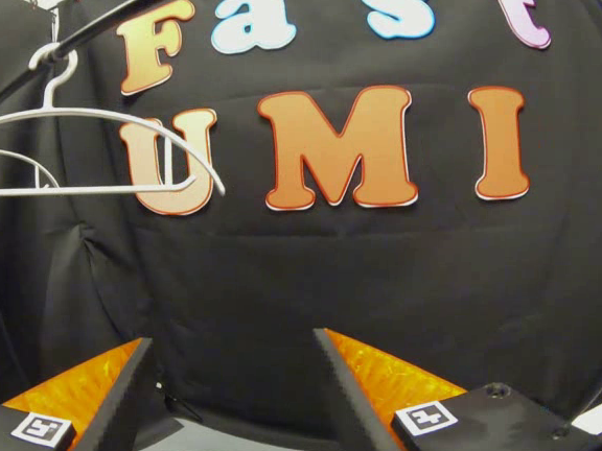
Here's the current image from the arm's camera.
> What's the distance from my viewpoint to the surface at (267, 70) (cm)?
77.6 centimetres
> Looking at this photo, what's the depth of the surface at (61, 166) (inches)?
34.3 inches
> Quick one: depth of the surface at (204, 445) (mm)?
1051 millimetres
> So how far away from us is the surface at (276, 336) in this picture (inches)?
37.1 inches
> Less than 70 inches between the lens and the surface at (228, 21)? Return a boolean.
True
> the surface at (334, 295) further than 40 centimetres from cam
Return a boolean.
True
